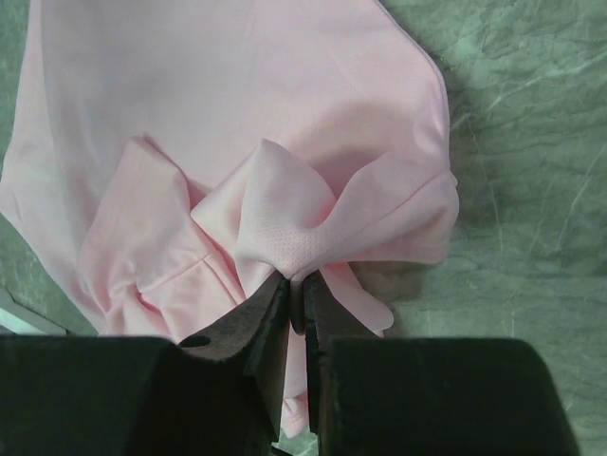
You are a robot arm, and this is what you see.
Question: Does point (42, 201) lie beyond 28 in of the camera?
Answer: no

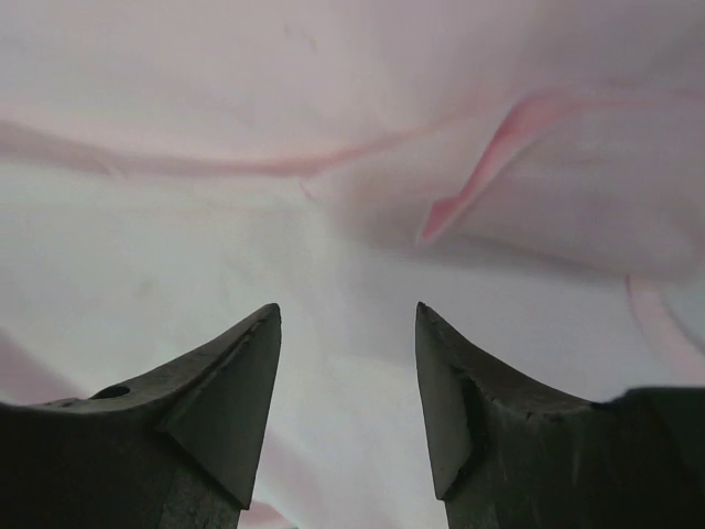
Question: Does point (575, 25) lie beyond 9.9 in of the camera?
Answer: no

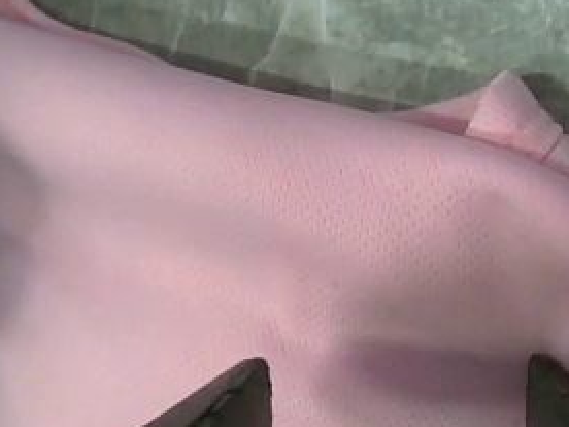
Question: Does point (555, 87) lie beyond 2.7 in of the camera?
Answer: yes

